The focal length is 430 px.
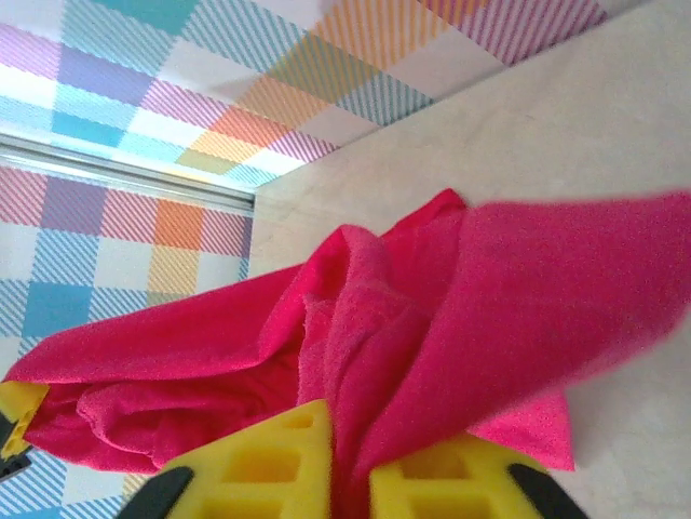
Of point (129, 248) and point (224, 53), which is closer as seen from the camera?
point (224, 53)

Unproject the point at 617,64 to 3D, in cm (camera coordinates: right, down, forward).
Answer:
(20.6, -14.6, 31.3)

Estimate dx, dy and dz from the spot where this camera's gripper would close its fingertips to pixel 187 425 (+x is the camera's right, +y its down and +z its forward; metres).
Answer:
(-0.110, 0.082, 0.207)

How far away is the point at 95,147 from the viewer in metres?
0.672

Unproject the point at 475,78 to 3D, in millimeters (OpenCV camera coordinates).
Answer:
(134, -180, 417)

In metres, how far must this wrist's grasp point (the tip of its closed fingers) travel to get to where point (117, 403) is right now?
0.269

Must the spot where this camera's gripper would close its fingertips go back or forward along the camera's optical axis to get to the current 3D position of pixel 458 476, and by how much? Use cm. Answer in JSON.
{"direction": "back", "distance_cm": 2.6}

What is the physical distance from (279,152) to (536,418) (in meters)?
0.498

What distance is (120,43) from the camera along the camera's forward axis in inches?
15.90

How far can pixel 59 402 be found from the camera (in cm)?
33.4

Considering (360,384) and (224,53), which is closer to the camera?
(360,384)

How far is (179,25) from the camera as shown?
0.371 m

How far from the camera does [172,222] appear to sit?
806 millimetres

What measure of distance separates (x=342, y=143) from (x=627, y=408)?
1.469ft

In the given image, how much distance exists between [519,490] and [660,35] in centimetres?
36.1

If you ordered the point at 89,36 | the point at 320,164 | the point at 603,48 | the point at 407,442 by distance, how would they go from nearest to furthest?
the point at 407,442, the point at 603,48, the point at 89,36, the point at 320,164

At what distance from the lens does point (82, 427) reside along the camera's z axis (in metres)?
0.326

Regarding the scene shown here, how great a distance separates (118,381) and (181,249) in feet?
1.763

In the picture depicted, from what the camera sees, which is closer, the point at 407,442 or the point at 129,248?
the point at 407,442

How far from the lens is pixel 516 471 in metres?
0.060

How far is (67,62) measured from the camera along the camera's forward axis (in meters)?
0.441

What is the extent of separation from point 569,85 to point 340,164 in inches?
12.42

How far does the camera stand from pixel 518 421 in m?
0.313

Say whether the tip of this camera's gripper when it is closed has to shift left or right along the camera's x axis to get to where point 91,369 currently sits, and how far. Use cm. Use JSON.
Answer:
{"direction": "left", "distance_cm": 18.5}

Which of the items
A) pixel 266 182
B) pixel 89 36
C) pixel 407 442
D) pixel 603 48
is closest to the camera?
pixel 407 442

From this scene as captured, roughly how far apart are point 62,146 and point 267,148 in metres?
0.340

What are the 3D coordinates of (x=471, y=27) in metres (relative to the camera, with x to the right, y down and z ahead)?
(0.108, -0.193, 0.348)
